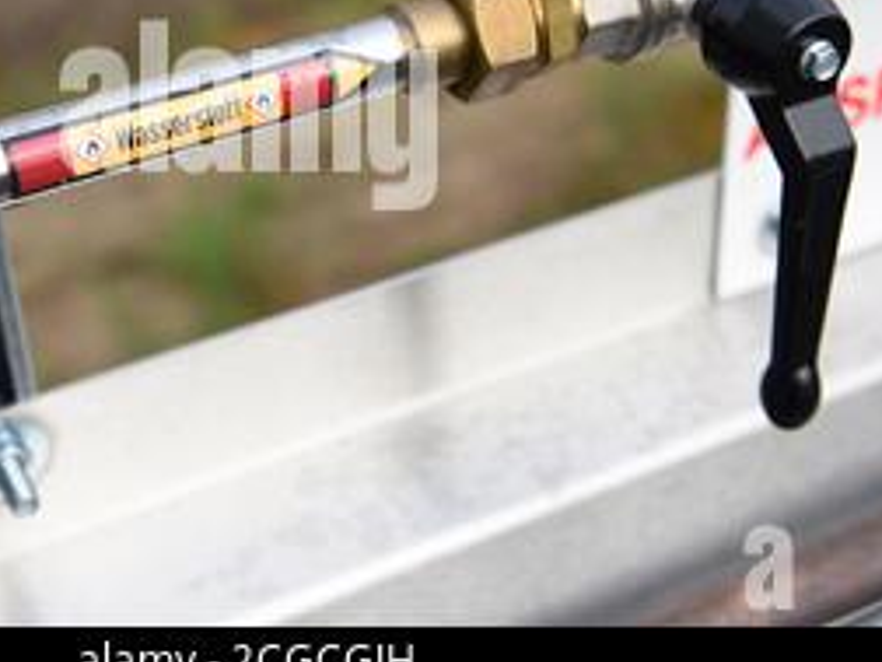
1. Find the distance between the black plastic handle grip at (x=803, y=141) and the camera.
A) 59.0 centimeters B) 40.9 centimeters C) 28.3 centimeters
A
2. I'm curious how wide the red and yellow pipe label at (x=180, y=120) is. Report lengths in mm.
12 millimeters
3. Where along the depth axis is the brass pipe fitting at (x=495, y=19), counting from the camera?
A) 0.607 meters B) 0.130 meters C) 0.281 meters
A
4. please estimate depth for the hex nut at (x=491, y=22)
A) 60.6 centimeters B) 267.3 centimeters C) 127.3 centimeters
A
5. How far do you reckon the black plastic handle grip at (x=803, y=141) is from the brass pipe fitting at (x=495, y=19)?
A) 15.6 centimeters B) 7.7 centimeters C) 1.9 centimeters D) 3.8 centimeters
B
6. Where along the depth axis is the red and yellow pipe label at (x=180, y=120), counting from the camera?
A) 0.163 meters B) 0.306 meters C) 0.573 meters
C
